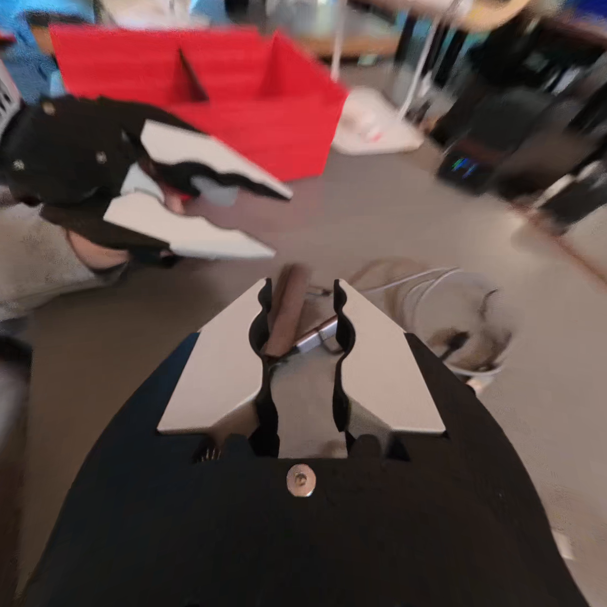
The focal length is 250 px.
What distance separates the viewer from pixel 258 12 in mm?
594

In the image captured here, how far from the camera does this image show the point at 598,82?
162.2 cm

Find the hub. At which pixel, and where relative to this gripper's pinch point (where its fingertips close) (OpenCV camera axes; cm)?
(285, 315), offset (-1.6, 2.4, 8.7)

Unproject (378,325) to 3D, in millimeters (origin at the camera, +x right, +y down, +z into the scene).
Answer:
(29, 8, 98)

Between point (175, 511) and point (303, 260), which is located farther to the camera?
point (303, 260)

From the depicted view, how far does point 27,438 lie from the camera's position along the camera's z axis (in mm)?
173

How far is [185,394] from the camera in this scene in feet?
0.24

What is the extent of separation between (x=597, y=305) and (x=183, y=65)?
59.6cm

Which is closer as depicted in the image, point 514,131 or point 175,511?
point 175,511

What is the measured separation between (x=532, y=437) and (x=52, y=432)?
1.188 feet

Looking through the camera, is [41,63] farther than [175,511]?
Yes

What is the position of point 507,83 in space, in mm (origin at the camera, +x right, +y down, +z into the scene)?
(1416, -1528, 1769)

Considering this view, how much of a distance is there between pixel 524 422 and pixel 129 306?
14.05 inches

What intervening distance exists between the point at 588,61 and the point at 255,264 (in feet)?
6.14

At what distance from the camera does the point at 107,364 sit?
20.3 centimetres

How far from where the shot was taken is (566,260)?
32.5cm

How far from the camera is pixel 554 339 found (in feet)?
0.85

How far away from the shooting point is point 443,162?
1.239 ft
